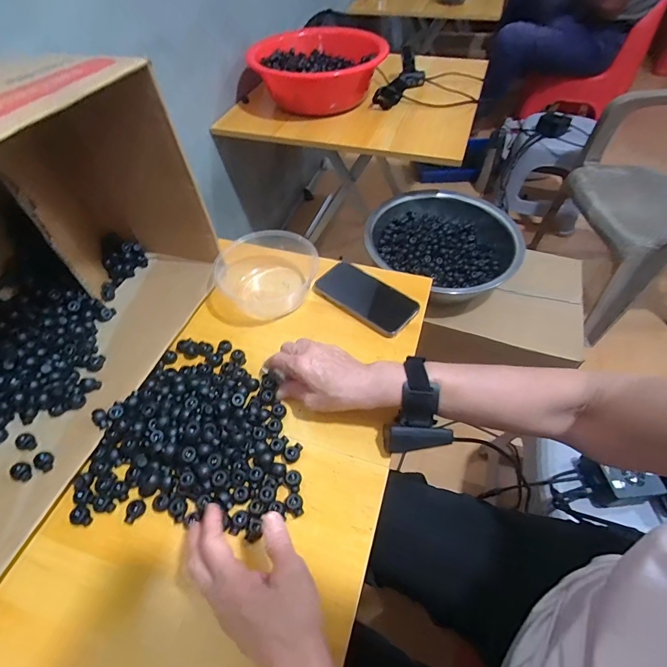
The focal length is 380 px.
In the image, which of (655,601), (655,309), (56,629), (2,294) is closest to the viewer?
(655,601)

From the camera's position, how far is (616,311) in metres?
0.987

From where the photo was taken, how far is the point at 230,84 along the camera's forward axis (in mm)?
985

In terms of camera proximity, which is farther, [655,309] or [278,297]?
[655,309]

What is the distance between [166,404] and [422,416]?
0.286 m

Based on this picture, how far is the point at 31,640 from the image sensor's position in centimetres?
33.2

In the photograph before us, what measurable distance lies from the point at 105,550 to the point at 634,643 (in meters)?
0.422

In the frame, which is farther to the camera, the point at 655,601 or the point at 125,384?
the point at 125,384

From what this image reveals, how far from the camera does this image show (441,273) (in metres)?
0.816

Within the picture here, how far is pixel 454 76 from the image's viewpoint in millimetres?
993

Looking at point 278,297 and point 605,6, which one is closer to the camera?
point 278,297

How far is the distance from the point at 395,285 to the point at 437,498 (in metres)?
0.287

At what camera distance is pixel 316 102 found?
0.919 m

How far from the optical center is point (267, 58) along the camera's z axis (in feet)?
3.051

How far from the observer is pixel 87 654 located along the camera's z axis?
32.4 cm

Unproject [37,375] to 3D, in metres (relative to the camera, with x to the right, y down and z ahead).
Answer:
(-0.351, 0.050, 0.456)

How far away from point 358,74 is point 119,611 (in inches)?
40.19

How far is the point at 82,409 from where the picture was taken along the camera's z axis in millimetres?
443

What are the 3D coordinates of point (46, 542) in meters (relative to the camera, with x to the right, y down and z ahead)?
(-0.282, 0.205, 0.376)

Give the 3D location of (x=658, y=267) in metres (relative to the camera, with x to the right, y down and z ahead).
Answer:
(0.738, -0.149, 0.872)

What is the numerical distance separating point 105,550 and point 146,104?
458 millimetres

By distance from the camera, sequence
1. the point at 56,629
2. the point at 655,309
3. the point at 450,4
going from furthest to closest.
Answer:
the point at 450,4 → the point at 655,309 → the point at 56,629

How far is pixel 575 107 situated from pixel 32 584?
2148mm
